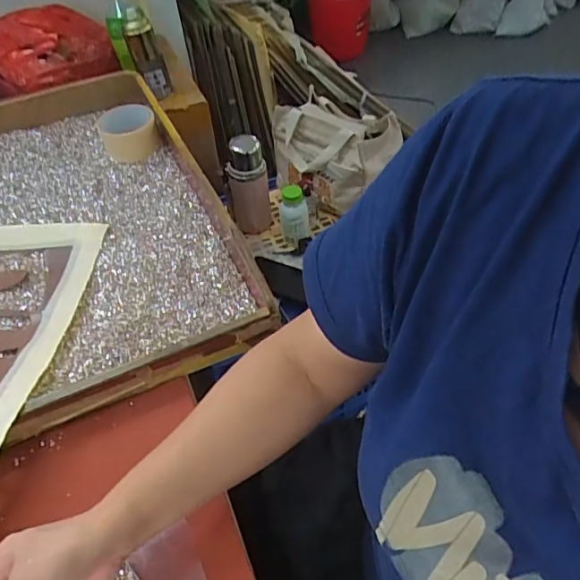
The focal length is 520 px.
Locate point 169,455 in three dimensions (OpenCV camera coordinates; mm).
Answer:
(-94, 129, 406)

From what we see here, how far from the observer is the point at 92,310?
0.626m

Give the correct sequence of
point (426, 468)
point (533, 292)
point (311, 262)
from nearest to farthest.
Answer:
point (533, 292), point (426, 468), point (311, 262)

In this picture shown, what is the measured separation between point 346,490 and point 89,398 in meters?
0.289

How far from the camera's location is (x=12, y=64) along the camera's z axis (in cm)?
116.9

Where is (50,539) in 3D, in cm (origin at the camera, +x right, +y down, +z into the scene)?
(-17.3, 18.0, 37.4)

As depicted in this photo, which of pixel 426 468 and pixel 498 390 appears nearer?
pixel 498 390

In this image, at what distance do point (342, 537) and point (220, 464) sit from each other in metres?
0.200

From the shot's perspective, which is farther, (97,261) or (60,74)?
(60,74)

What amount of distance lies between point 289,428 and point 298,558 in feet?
0.605

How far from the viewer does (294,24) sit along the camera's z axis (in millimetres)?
1691

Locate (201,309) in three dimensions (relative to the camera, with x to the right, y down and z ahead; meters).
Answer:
(-0.103, 0.022, 0.605)

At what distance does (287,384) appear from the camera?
1.401 feet

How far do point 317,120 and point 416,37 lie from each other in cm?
155.5

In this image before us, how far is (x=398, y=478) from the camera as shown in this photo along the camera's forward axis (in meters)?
0.301

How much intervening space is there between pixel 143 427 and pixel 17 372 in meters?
0.157

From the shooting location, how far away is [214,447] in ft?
1.355

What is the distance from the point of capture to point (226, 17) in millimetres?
1243

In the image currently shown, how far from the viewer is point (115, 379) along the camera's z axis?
530mm

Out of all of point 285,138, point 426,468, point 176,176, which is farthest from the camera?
point 285,138

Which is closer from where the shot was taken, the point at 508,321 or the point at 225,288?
the point at 508,321

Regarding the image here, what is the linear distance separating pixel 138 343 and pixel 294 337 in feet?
0.737

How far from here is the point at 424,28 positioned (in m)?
2.318
